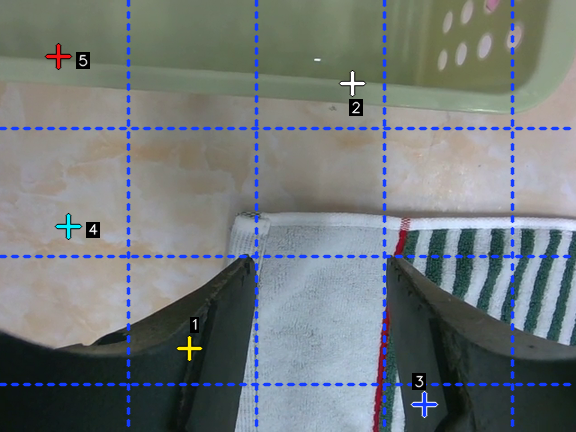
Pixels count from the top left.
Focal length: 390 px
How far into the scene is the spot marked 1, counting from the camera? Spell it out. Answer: Eight centimetres
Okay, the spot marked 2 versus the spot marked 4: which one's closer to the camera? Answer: The spot marked 2
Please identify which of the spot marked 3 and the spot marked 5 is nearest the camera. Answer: The spot marked 3
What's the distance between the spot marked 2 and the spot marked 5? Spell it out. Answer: Fourteen centimetres
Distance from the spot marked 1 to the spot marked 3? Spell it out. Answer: Six centimetres
